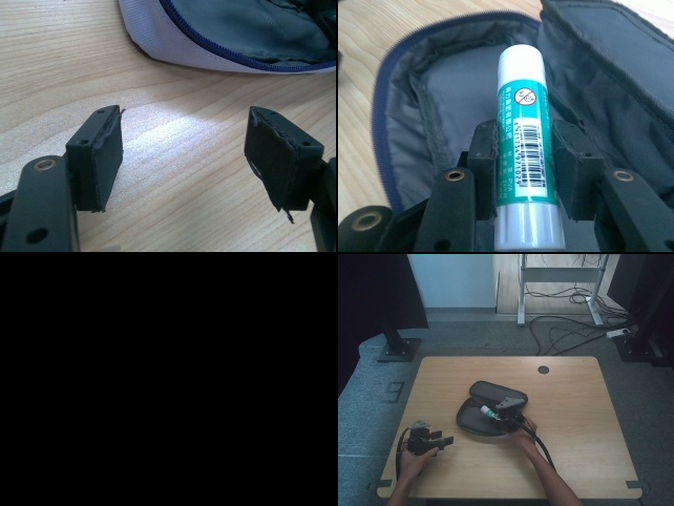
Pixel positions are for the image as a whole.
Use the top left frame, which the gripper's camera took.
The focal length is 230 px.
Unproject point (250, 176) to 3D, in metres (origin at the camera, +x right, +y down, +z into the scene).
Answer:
(0.050, 0.031, 0.138)

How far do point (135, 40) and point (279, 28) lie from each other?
145 mm

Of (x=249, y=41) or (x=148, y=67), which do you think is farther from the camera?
(x=249, y=41)

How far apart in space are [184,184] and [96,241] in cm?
5.0

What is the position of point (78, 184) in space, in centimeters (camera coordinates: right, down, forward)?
(-2.8, 1.8, 7.1)

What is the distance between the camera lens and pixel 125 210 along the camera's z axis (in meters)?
0.107

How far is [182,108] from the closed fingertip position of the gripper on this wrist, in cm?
3.7

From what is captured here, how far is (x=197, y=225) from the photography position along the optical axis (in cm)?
11.5

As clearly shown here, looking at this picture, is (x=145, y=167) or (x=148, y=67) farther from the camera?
(x=148, y=67)

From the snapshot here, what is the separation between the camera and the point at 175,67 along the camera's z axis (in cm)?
15.8

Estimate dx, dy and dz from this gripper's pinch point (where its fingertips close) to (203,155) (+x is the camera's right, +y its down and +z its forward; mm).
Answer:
(15, 22, 26)

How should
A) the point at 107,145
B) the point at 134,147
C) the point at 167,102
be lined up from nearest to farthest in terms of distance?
1. the point at 107,145
2. the point at 134,147
3. the point at 167,102

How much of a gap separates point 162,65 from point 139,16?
33mm

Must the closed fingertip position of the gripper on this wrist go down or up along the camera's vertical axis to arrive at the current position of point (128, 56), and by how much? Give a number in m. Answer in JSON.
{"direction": "up", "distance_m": 0.041}

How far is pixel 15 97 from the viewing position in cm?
11.4

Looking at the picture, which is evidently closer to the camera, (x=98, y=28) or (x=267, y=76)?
(x=98, y=28)

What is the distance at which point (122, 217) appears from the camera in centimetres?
10.5

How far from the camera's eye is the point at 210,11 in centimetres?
18.7

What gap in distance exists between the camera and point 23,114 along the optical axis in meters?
0.112

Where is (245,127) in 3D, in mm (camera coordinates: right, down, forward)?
(52, 1, 154)

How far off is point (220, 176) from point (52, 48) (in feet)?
0.403

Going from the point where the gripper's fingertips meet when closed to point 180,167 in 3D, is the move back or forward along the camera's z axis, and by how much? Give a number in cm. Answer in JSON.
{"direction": "forward", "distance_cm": 1.8}

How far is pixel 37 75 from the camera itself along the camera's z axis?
123 millimetres

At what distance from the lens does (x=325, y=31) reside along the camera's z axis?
9.24 inches

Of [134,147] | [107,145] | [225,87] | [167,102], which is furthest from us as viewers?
[225,87]

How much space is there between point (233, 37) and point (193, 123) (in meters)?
0.089

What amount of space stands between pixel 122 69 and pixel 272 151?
101 mm
